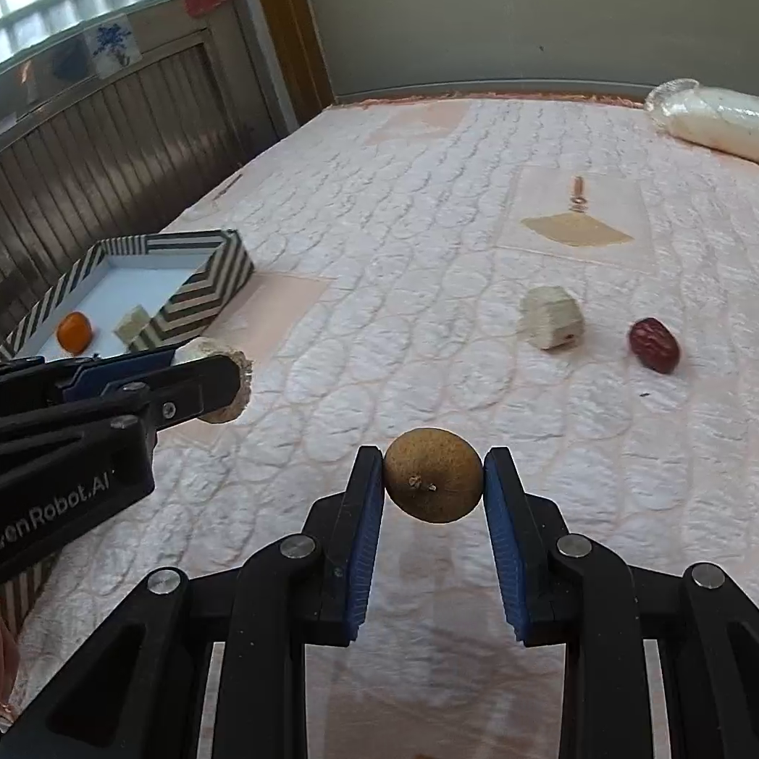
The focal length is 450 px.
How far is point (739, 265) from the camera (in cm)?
22.8
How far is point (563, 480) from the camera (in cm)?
16.1
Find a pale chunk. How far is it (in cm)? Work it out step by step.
Pixel: (552, 319)
Opposite edges: (552, 287), (552, 350)
Apparent size = 350 - 287 = 63 px
Actual size ~ 2.9 cm
Depth = focal length * actual size / apparent size = 450 * 2.9 / 63 = 20.7 cm
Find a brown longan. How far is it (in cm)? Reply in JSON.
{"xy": [432, 475], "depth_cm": 10.9}
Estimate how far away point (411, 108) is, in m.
0.544
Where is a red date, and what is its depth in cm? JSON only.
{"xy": [655, 345], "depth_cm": 18.3}
